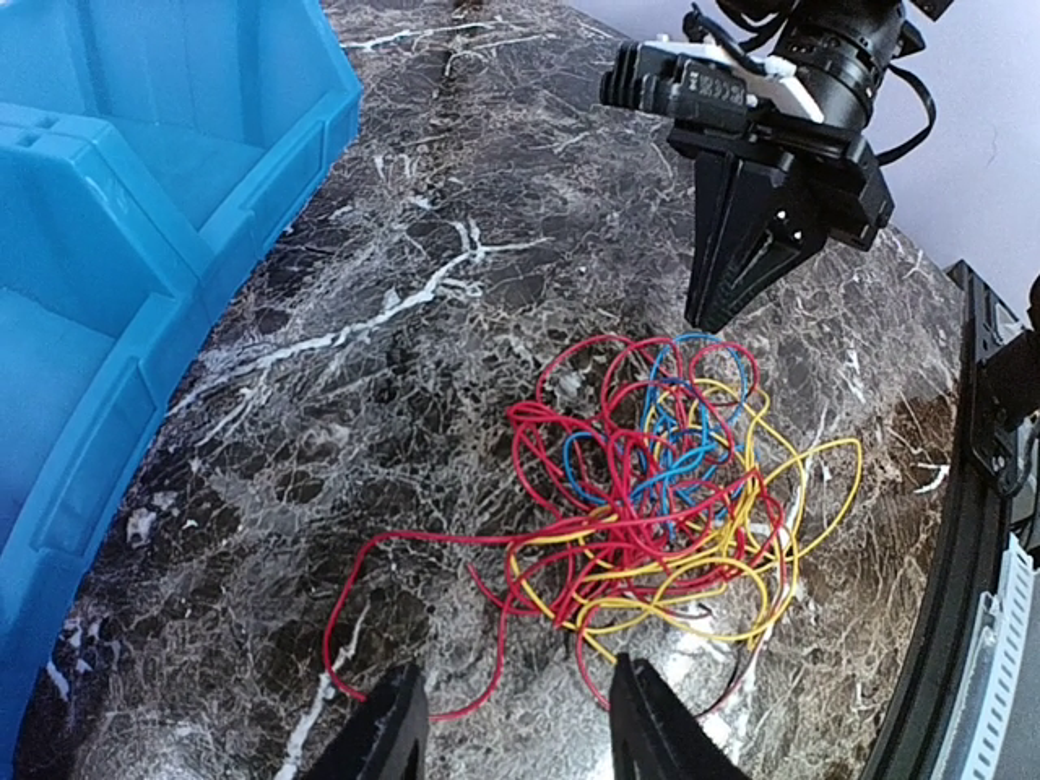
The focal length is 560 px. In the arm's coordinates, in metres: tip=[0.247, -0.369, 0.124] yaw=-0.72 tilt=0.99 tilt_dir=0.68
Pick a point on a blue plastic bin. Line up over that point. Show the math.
Blue plastic bin: pixel (171, 129)
Spot straight below the gripper: (444, 693)
Gap right in the picture ≈ -0.201 m
Gap up in the picture ≈ 0.299 m
Picture right, in the arm's axes = (cos(yaw), sin(yaw)) = (cos(-0.72), sin(-0.72)) = (0.752, -0.659)
Picture up, in the arm's axes = (-sin(yaw), cos(yaw)) = (0.659, 0.752)
Move = gap right × picture right + gap up × picture up = -0.201 × (0.752, -0.659) + 0.299 × (0.659, 0.752) = (0.046, 0.357) m
Goal = tip + move = (0.247, -0.369) + (0.046, 0.357) = (0.293, -0.012) m
Distance to move = √(0.046² + 0.357²) = 0.360 m
Lined up before the move (within 0.02 m)? 0.360 ≥ 0.02, so no
